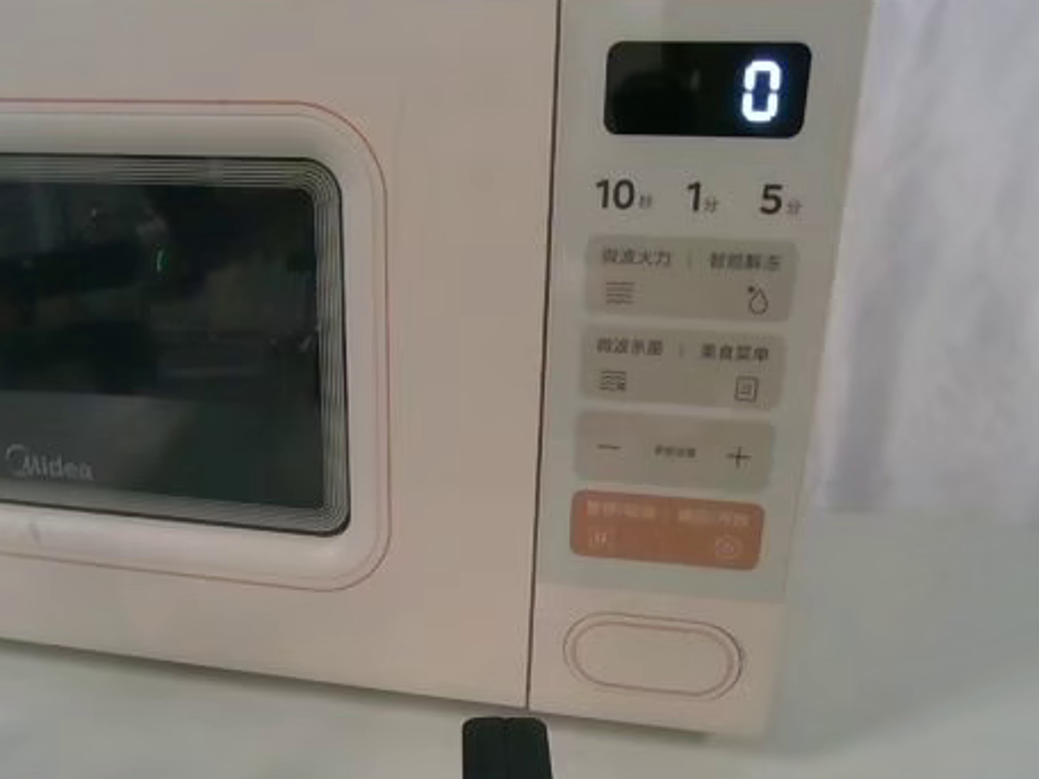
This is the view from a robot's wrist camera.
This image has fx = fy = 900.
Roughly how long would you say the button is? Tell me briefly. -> Estimated 5.8 centimetres.
